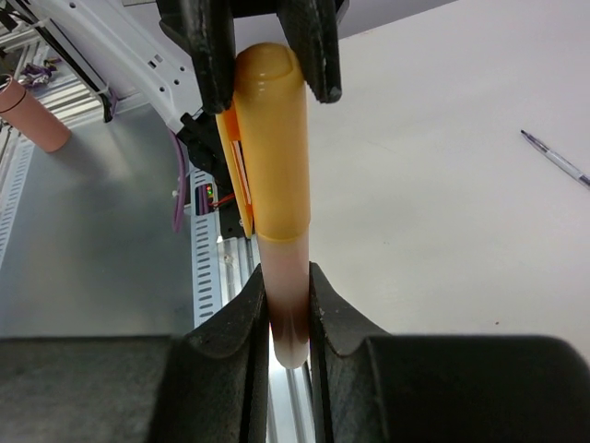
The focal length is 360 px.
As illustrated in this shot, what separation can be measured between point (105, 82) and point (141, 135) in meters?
0.151

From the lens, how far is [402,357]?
33mm

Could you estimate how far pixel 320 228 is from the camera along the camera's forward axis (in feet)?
1.574

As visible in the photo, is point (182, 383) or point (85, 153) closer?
point (182, 383)

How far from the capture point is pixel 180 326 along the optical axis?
46.4 cm

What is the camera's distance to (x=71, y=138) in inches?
27.93

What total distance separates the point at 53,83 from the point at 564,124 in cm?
100.1

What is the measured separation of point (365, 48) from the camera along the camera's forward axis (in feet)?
2.068

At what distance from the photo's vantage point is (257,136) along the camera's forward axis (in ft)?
0.244

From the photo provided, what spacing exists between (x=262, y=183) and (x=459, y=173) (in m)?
0.448

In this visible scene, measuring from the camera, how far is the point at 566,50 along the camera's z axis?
1.717 ft

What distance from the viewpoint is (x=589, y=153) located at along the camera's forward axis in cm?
43.7

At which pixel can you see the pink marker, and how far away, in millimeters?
(288, 314), 116 millimeters

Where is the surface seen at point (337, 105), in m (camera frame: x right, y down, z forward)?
(0.072, -0.188, 0.580)

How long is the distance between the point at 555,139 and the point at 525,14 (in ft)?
0.865

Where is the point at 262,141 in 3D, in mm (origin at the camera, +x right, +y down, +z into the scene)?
(-6, -17, 75)

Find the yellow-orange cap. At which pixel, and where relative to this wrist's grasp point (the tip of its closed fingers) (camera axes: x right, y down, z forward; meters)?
(269, 138), offset (-0.003, -0.038, -0.075)

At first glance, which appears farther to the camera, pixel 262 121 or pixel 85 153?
pixel 85 153

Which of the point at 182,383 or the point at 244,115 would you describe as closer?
the point at 182,383
